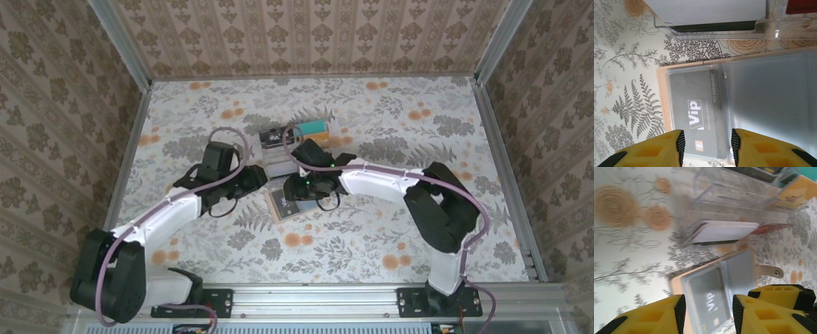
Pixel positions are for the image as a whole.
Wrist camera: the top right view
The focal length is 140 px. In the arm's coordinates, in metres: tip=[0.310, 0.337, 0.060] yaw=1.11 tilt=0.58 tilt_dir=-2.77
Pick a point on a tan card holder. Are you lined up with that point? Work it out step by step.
Tan card holder: at (662, 100)
Going straight down, the gripper lands at: (724, 119)
Gap right in the picture ≈ -0.077 m
Gap up in the picture ≈ 0.012 m
Picture right, in the arm's axes = (cos(yaw), sin(yaw)) = (cos(1.11), sin(1.11)) = (0.445, 0.896)
Picture up, in the arm's axes = (-sin(yaw), cos(yaw)) = (-0.896, 0.445)
Move = gap right · picture right + gap up · picture up = -0.077 · (0.445, 0.896) + 0.012 · (-0.896, 0.445) = (-0.045, -0.064) m
Target = tip + move = (0.310, 0.337) + (-0.045, -0.064) = (0.265, 0.273) m
Length of the move = √((-0.045)² + (-0.064)²) = 0.078 m
Lined up (within 0.02 m)? 0.078 ≥ 0.02, so no
